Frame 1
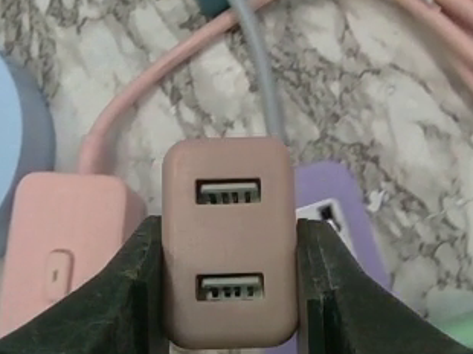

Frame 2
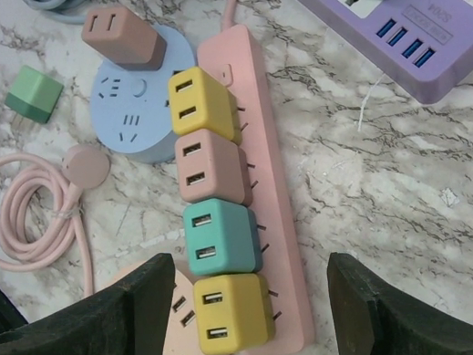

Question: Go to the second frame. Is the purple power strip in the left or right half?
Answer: right

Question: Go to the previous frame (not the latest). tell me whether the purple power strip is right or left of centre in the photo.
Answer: right

